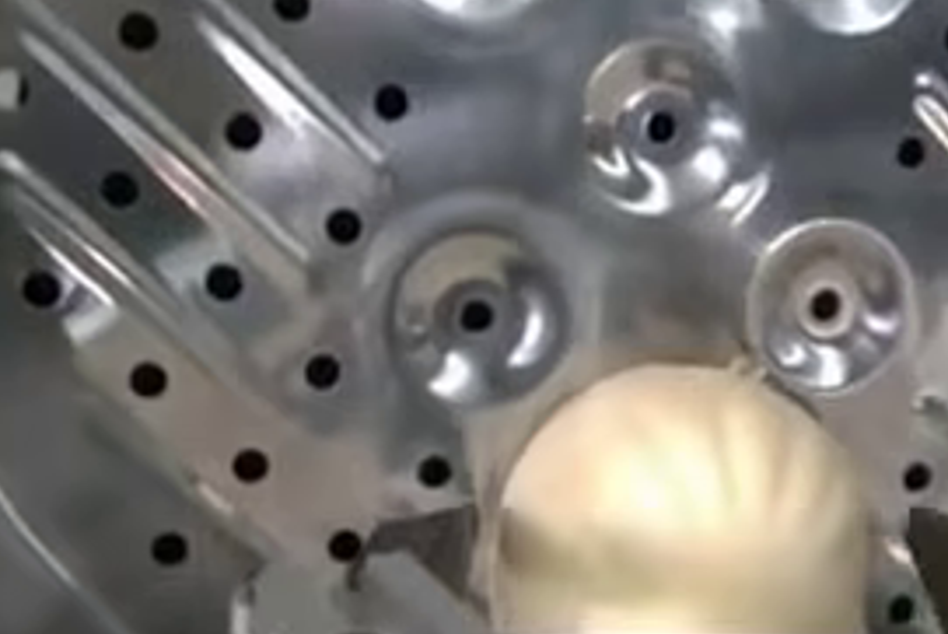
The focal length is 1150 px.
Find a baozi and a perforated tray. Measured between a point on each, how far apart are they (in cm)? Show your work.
Baozi: at (676, 506), depth: about 22.6 cm
Perforated tray: at (666, 33), depth: about 21.7 cm
Difference across the image: about 9.1 cm
Depth difference = 22.6 - 21.7 = 0.9 cm
Straight-line distance = sqrt(difference across the image^2 + depth difference^2) = sqrt(9.1^2 + 0.9^2) = 9.1 cm
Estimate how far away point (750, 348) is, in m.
0.232
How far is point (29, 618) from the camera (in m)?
0.188
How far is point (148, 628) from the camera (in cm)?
20.6
